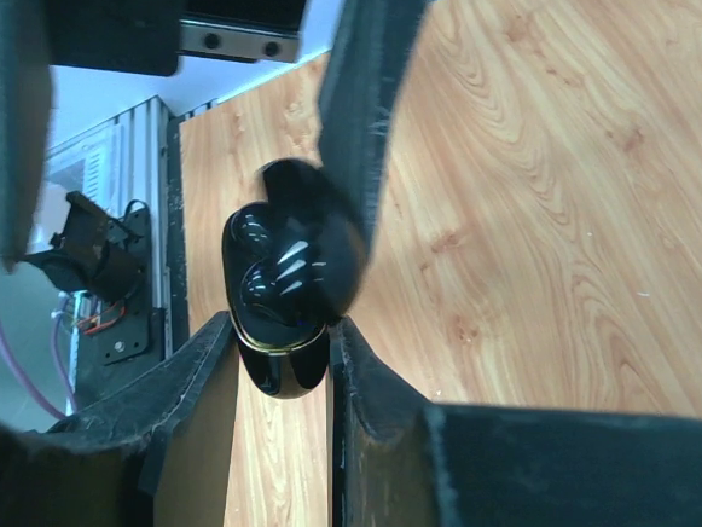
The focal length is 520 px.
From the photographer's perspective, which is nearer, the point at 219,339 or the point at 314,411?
the point at 219,339

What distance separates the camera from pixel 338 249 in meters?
0.119

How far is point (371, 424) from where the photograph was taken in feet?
0.233

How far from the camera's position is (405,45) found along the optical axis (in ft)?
0.406

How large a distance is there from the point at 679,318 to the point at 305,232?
390 mm

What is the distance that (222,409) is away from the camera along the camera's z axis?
0.113 m

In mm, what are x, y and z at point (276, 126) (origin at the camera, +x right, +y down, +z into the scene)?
(-95, -172, 643)

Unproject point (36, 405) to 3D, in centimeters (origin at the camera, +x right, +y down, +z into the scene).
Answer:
(-37.3, 16.9, 57.6)

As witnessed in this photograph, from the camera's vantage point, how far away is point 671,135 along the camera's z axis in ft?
1.558

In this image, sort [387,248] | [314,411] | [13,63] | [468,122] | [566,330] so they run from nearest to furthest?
[13,63] → [566,330] → [314,411] → [387,248] → [468,122]

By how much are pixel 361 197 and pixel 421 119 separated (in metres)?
0.475

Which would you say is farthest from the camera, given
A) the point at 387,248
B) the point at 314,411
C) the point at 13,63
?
the point at 387,248

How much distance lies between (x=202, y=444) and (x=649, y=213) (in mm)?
457

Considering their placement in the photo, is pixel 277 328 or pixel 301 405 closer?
pixel 277 328

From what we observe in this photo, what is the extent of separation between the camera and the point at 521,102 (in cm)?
54.0

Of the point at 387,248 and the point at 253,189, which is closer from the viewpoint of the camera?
the point at 387,248

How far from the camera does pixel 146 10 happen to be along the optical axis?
0.465 feet

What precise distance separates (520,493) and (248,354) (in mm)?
91

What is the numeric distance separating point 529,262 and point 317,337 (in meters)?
0.385

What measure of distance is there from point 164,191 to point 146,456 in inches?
25.68

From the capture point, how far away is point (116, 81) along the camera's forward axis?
72.6 centimetres

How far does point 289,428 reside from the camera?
468 millimetres

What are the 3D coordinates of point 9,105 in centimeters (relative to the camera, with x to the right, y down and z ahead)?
(-6.9, -3.2, 9.8)
